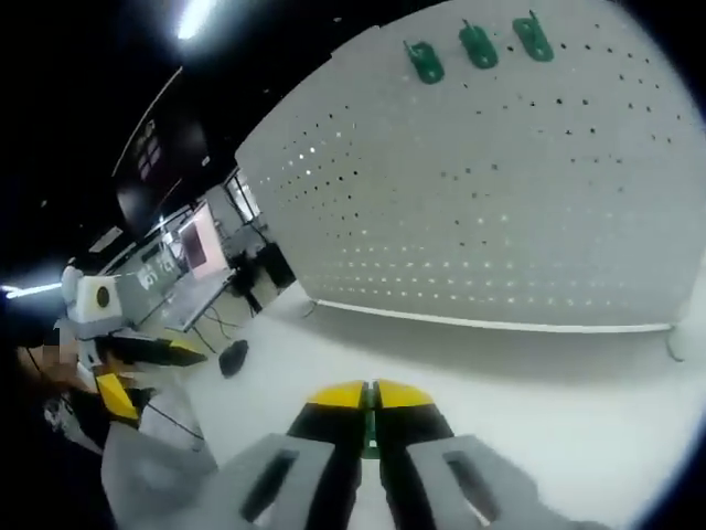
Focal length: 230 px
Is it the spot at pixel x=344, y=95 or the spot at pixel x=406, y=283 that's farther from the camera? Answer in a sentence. The spot at pixel x=406, y=283 is further.
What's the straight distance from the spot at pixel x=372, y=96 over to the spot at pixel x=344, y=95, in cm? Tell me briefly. ~3.5 centimetres
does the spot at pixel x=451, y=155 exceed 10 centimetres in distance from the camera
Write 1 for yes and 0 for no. 1
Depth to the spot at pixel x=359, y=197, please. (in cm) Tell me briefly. 27.7 centimetres, roughly.
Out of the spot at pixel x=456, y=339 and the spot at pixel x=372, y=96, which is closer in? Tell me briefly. The spot at pixel x=372, y=96, it seems.
